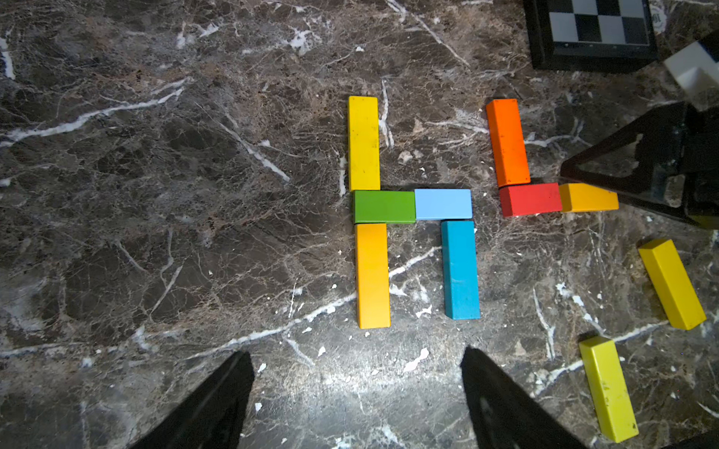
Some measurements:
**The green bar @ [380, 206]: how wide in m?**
about 0.029 metres

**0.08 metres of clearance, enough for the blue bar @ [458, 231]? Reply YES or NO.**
YES

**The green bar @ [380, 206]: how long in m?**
about 0.060 metres

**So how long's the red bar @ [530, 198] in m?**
about 0.064 metres

